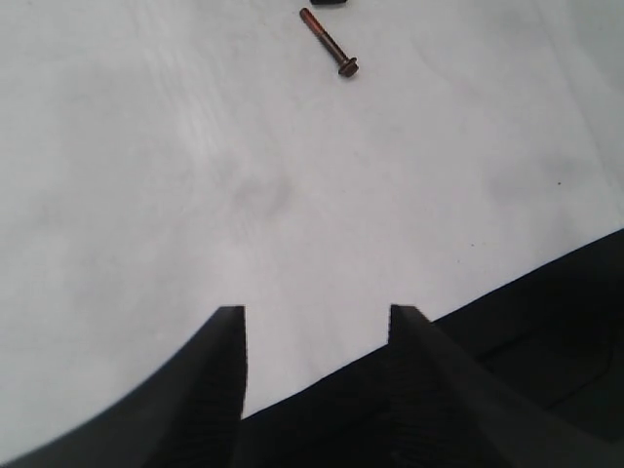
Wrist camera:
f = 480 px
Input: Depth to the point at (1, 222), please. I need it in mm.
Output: 345mm.
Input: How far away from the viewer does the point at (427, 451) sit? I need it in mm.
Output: 89mm.
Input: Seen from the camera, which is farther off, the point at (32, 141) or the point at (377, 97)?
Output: The point at (377, 97).
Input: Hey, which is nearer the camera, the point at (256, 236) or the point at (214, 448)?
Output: The point at (214, 448).
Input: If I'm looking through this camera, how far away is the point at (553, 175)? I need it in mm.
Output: 508mm.
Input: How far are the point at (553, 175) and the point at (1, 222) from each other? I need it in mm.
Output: 502mm.
